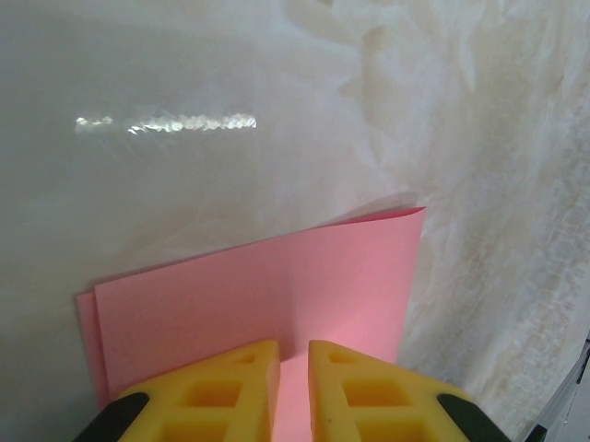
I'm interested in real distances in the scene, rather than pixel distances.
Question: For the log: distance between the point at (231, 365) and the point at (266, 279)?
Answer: About 2.0 cm

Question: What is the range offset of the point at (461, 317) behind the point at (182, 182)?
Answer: About 10.6 cm

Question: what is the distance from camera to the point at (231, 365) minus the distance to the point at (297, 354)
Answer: About -2.3 cm

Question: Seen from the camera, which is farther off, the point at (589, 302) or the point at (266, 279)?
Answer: The point at (589, 302)

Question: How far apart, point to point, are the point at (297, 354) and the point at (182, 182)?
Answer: About 5.8 cm

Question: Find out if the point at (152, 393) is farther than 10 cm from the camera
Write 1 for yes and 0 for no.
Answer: 0

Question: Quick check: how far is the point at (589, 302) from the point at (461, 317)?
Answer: About 37.4 cm

